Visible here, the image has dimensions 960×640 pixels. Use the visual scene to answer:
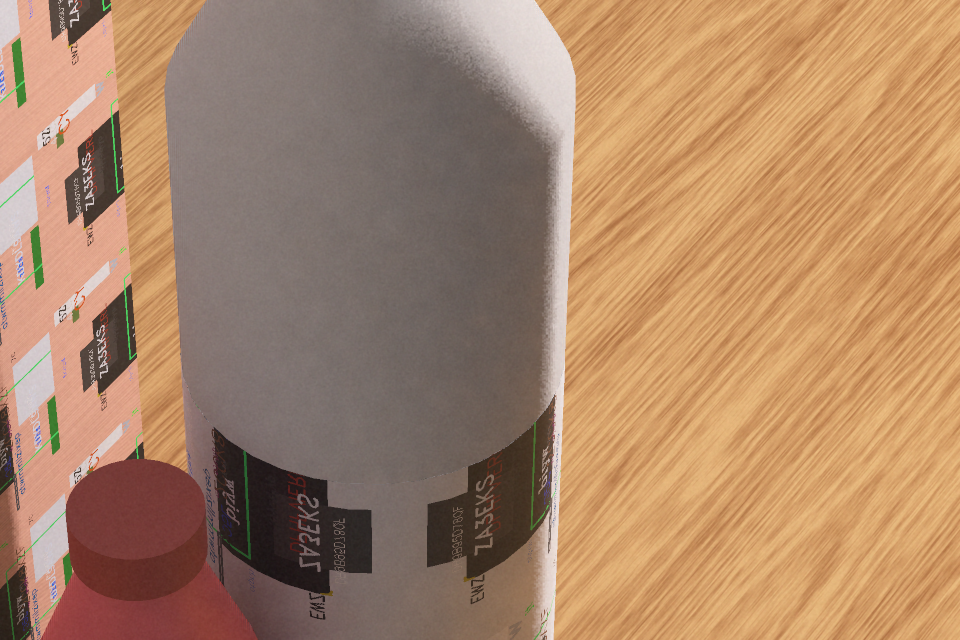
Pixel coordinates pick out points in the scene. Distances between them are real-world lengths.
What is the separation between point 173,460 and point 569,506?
11.3cm

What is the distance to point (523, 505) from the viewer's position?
791 millimetres

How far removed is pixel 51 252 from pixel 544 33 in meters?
0.175

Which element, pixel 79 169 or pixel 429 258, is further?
pixel 79 169

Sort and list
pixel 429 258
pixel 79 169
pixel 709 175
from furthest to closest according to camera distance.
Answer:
pixel 709 175 → pixel 79 169 → pixel 429 258

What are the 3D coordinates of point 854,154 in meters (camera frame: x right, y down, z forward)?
(0.117, -0.052, 1.087)

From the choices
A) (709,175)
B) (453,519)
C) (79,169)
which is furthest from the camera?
(709,175)

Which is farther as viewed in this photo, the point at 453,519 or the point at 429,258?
the point at 453,519

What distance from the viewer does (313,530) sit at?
775 millimetres

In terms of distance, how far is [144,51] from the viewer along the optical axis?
1.120 m

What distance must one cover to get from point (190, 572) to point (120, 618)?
0.74 inches

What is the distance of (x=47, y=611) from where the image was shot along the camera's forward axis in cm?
92.3

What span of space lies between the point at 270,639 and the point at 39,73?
14.4 centimetres

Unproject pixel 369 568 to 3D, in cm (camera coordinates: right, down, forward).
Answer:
(-2.5, 5.6, 78.1)

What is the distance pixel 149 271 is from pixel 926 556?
251 mm

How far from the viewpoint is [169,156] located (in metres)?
0.745

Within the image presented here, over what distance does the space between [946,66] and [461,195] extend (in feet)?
1.442

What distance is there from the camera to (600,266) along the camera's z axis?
1047mm

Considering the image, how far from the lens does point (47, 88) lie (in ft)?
2.701

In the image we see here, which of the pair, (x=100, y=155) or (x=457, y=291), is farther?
(x=100, y=155)

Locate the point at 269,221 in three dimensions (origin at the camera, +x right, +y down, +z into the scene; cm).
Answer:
(-4.3, -2.0, 71.6)

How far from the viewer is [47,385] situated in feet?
2.878

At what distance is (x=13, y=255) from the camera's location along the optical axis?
83.8cm
